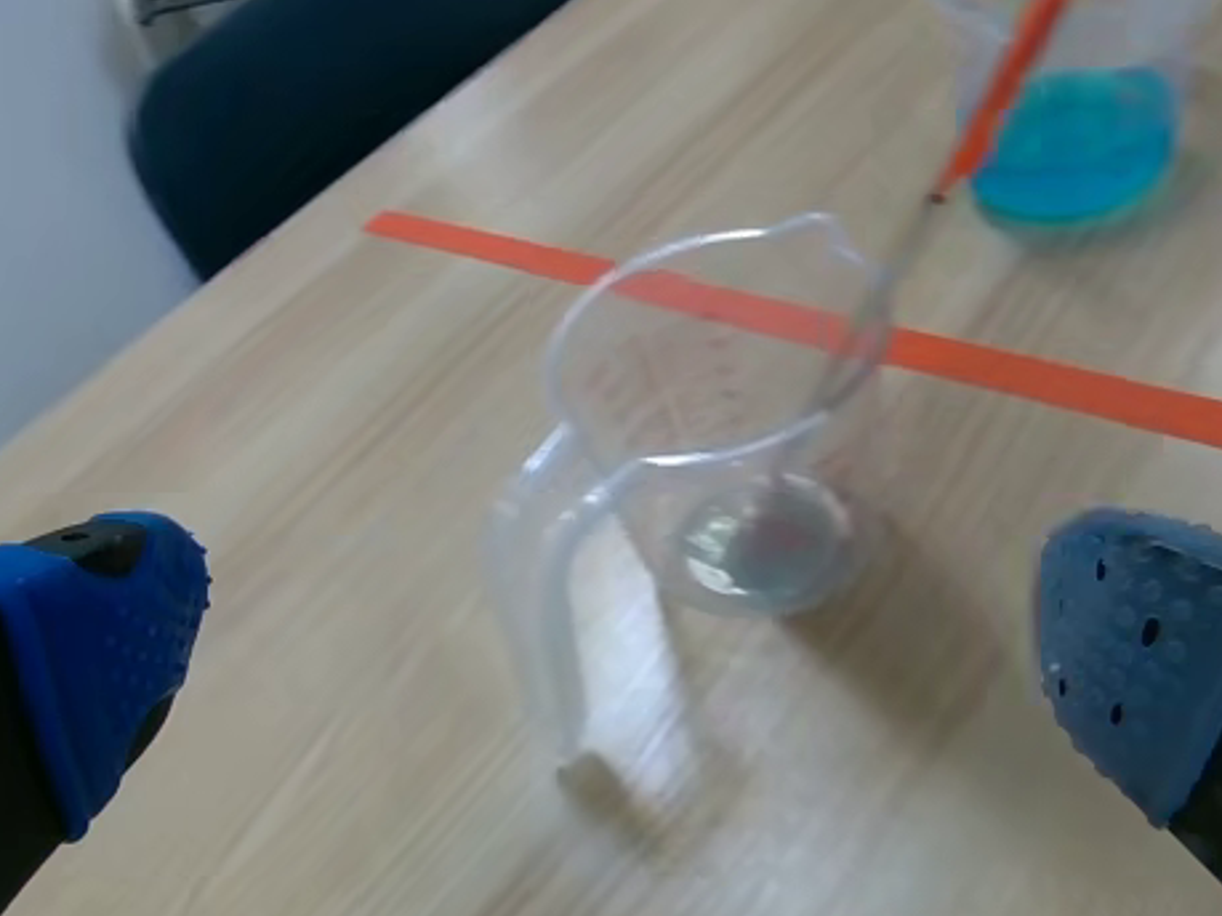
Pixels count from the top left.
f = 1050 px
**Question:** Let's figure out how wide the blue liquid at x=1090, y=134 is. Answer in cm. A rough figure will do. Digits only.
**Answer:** 6

